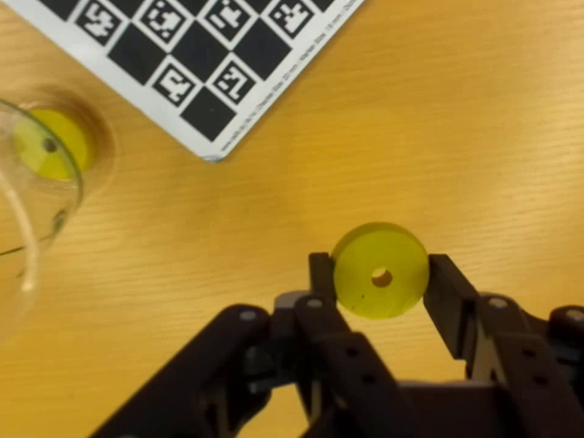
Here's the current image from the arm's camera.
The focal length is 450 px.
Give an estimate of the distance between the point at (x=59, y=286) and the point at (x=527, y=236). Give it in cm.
approx. 27.6 cm
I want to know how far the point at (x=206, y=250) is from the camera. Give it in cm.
approx. 25.9 cm
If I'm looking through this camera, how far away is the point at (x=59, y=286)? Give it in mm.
approx. 271 mm
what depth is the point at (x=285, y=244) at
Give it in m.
approx. 0.256 m
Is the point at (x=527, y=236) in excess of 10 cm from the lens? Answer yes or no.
yes
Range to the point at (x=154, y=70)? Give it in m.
approx. 0.209 m
